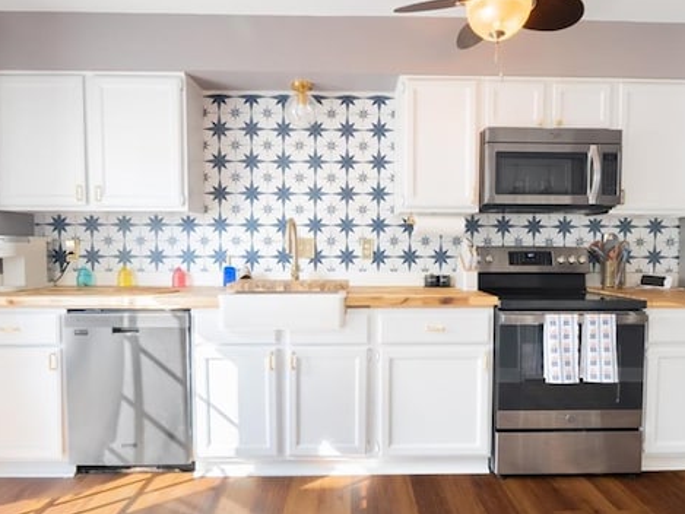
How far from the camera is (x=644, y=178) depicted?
2612 millimetres

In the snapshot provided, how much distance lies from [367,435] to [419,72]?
76.8 inches

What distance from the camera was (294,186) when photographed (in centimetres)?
299

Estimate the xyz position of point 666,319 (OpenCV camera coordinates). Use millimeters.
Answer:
(1663, 319, 2326)

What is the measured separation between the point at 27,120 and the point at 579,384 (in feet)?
10.6

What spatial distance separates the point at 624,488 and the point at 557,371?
0.66 meters

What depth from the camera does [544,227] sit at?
2934 millimetres

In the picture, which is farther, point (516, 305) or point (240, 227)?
point (240, 227)

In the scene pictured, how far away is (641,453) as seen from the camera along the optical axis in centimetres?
231

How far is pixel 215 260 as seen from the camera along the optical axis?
300cm

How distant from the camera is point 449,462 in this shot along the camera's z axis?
94.4 inches

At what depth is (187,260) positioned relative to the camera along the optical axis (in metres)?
3.00

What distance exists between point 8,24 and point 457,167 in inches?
100

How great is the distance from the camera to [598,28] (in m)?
2.57

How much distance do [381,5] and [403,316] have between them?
1.61 meters

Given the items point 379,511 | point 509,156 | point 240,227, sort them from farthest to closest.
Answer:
point 240,227, point 509,156, point 379,511

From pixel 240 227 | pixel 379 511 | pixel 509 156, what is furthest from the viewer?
pixel 240 227

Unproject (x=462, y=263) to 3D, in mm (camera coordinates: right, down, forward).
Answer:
(712, 41, 2755)

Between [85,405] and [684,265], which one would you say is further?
[684,265]

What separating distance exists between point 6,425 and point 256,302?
55.2 inches

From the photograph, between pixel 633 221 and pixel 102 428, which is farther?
pixel 633 221

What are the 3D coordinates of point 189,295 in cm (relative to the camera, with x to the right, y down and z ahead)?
(-78, 20, 245)

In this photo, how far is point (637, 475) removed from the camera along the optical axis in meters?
2.33
